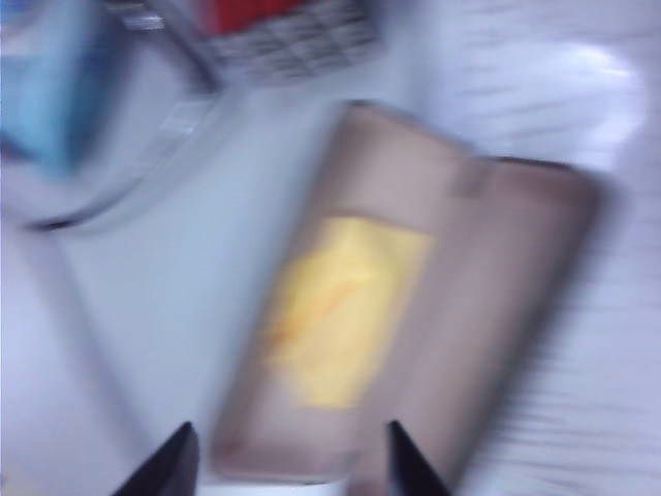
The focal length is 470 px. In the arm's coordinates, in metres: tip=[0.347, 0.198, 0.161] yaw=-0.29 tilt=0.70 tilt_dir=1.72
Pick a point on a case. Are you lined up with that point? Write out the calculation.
Case: pixel (413, 300)
Where the gripper would land if lowered vertically: (412, 350)
Error right in the image ≈ 0.001 m
Error up in the image ≈ 0.022 m
Image right, in the arm's axes = (cos(yaw), sin(yaw)) = (cos(-0.29), sin(-0.29)) = (0.958, -0.286)
Image up, in the arm's axes = (-sin(yaw), cos(yaw)) = (0.286, 0.958)
Move = error right * image right + error up * image up = 0.001 * (0.958, -0.286) + 0.022 * (0.286, 0.958) = (0.007, 0.021) m
Goal = tip + move = (0.347, 0.198) + (0.007, 0.021) = (0.354, 0.219) m
Distance to move = sqrt(0.007^2 + 0.021^2) = 0.022 m
Lined up (within 0.02 m)? 0.022 >= 0.02, so no
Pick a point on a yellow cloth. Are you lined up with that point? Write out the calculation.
Yellow cloth: pixel (341, 311)
Where the gripper would land if lowered vertically: (412, 350)
Error right in the image ≈ -0.031 m
Error up in the image ≈ 0.017 m
Image right, in the arm's axes = (cos(yaw), sin(yaw)) = (cos(-0.29), sin(-0.29)) = (0.958, -0.286)
Image up, in the arm's axes = (-sin(yaw), cos(yaw)) = (0.286, 0.958)
Move = error right * image right + error up * image up = -0.031 * (0.958, -0.286) + 0.017 * (0.286, 0.958) = (-0.025, 0.025) m
Goal = tip + move = (0.347, 0.198) + (-0.025, 0.025) = (0.322, 0.223) m
Distance to move = sqrt((-0.025)^2 + 0.025^2) = 0.035 m
Lined up (within 0.02 m)? 0.035 >= 0.02, so no
